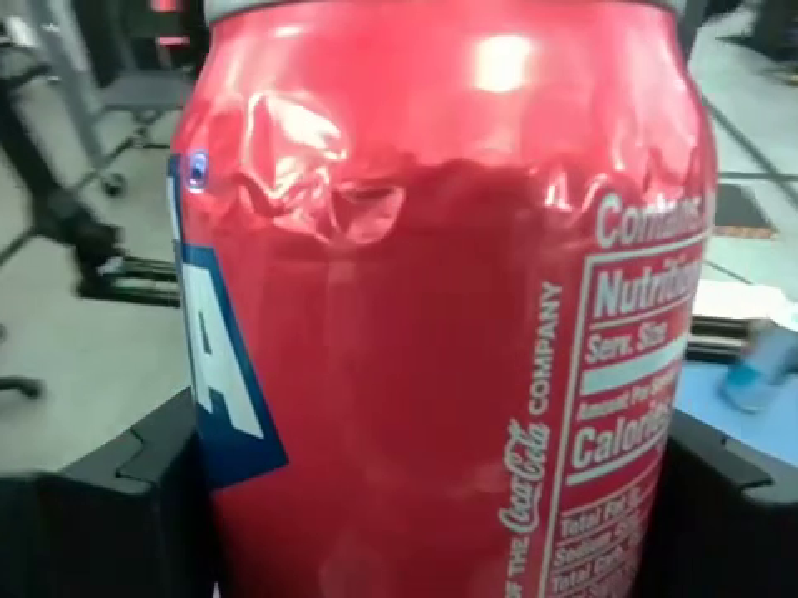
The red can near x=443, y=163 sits 64 mm from the gripper's fingertips.
